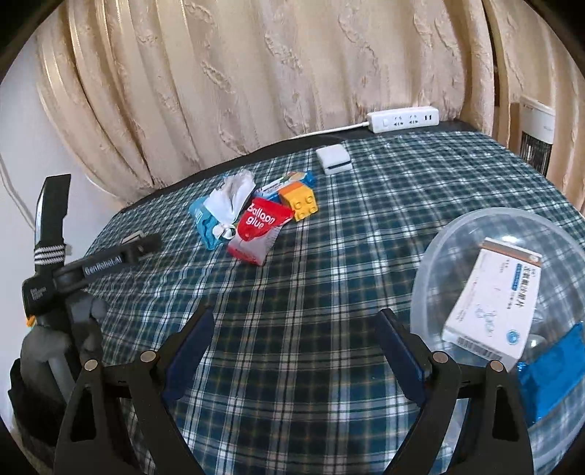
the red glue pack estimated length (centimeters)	7.5
